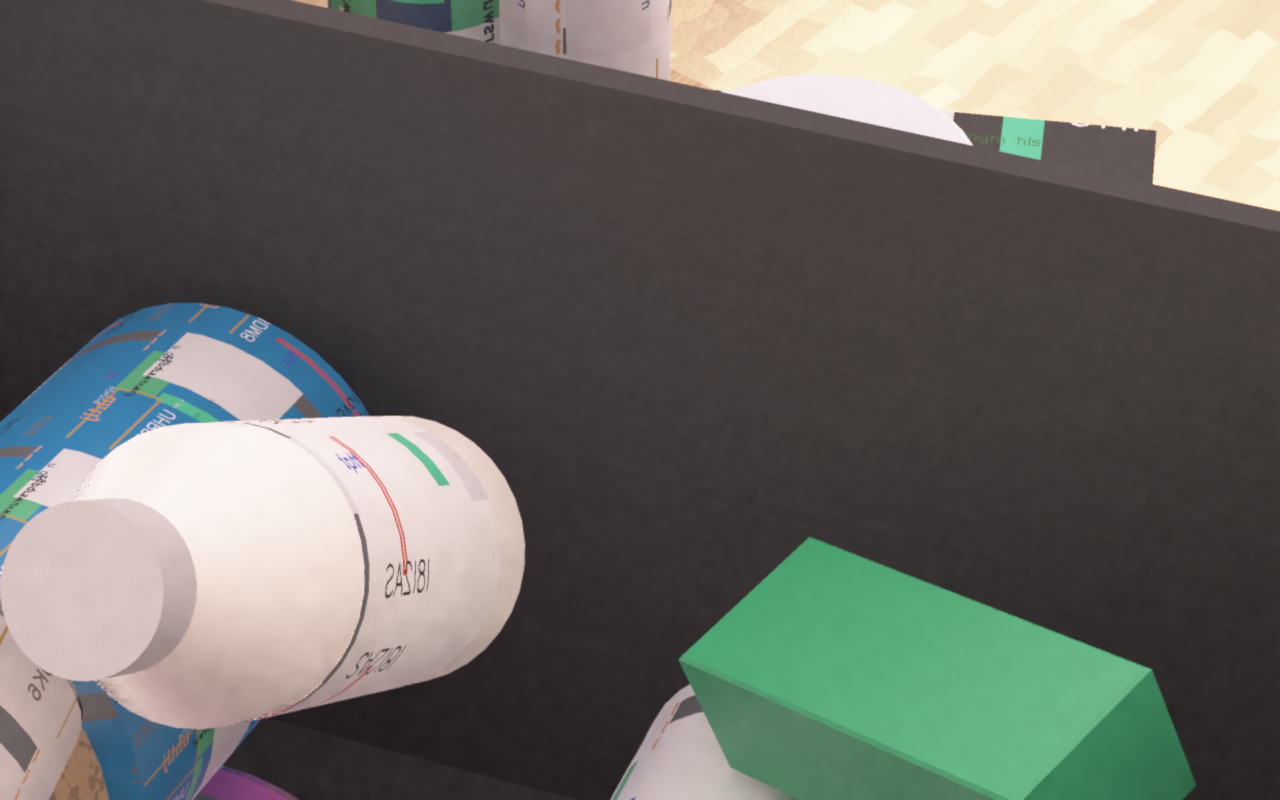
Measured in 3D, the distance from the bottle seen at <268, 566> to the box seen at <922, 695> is 12.9 centimetres.
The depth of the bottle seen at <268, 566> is 63.1 centimetres.
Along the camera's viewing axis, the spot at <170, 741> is 71.1 centimetres out.
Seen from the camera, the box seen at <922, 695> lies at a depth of 68.1 centimetres.
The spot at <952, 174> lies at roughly 72.8 centimetres from the camera.
